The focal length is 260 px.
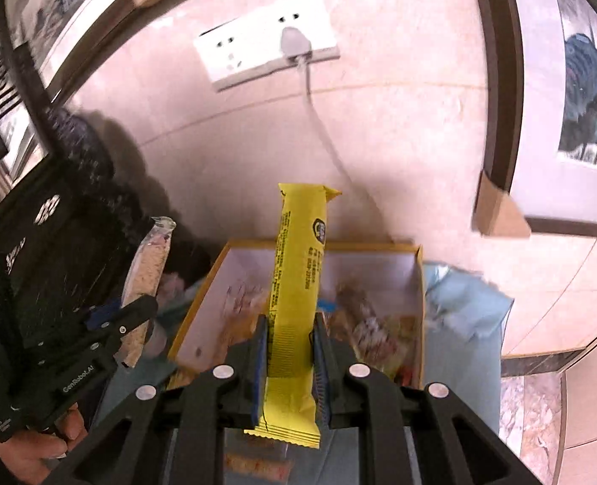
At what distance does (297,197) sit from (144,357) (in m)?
0.520

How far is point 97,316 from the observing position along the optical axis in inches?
6.41

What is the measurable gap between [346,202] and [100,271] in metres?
0.518

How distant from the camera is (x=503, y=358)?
63.9 cm

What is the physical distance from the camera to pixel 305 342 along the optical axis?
0.350 feet

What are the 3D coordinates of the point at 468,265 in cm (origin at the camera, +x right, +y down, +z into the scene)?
(31.6, 3.9, 40.8)

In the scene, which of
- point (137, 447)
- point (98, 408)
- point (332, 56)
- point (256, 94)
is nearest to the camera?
point (137, 447)

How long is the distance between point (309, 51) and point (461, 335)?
17.48 inches

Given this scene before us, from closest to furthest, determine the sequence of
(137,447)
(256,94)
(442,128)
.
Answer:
(137,447) → (442,128) → (256,94)

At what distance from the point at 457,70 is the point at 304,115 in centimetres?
20.3

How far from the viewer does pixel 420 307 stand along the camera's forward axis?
0.938 ft

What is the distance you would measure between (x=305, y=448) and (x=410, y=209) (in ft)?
1.257

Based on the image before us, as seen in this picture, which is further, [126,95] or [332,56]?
[126,95]

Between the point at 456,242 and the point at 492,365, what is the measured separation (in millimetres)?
214

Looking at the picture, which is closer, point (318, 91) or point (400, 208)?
point (318, 91)

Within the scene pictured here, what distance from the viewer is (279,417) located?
3.77 inches

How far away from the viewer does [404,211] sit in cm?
37.4

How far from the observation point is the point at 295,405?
0.097 m

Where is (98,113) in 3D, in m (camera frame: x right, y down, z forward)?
(-0.392, -0.264, 0.355)

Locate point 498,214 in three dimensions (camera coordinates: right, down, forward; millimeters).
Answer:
(258, -39, 263)

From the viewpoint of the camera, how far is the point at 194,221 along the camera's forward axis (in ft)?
1.721

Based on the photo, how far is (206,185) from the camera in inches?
17.40

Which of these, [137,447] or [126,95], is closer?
[137,447]
